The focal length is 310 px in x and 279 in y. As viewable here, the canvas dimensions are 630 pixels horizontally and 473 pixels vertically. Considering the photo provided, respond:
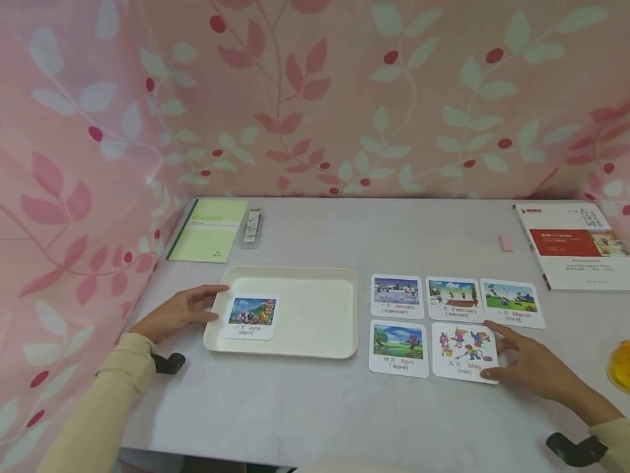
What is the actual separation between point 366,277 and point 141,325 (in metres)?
0.41

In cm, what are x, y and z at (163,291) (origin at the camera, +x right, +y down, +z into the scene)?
(-31.4, 12.6, 64.1)

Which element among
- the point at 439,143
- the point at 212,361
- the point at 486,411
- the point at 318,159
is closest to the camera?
the point at 486,411

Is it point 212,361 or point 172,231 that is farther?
point 172,231

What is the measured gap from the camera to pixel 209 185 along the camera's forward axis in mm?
802

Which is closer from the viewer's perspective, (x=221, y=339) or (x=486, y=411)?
(x=486, y=411)

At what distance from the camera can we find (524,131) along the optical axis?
0.58 metres

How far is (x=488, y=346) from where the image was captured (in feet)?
1.68

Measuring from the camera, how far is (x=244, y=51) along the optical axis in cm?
49.9

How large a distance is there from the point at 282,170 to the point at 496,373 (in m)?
0.60

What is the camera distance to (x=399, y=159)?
2.229 ft

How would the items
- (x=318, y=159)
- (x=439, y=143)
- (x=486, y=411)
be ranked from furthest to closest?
(x=318, y=159) > (x=439, y=143) > (x=486, y=411)

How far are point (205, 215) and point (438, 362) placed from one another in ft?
2.06

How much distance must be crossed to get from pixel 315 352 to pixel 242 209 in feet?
1.41

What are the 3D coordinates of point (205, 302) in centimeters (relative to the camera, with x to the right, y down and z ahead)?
(-21.4, 14.3, 60.3)

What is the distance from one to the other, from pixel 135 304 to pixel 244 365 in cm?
27.4

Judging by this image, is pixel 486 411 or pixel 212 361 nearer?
pixel 486 411

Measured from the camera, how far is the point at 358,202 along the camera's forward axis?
2.639ft

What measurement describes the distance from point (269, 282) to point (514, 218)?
570mm

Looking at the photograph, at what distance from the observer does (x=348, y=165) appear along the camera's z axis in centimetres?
70.6

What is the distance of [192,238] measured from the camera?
0.73 metres

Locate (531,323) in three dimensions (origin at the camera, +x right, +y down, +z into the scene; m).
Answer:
(0.386, 0.173, 0.543)

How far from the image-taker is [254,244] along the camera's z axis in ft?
2.31
